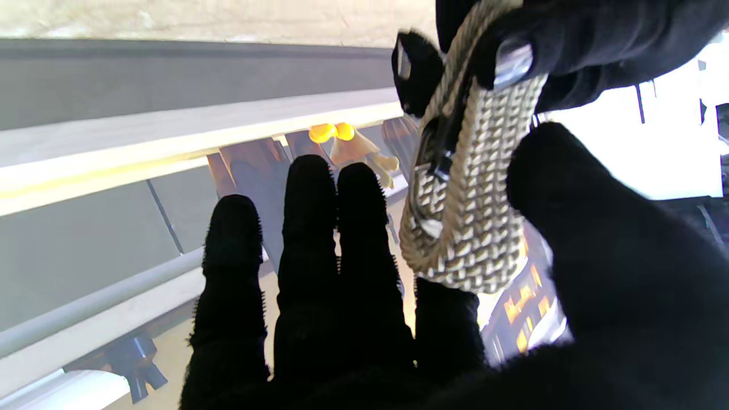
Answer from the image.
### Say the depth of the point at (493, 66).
I'd say 9.0 cm.

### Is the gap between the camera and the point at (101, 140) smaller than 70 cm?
yes

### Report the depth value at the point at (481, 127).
Roughly 10.1 cm from the viewpoint.

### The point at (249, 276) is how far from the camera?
Roughly 10.5 cm.

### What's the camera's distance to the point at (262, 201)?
That's 39.6 cm.

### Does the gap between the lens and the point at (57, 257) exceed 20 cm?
yes

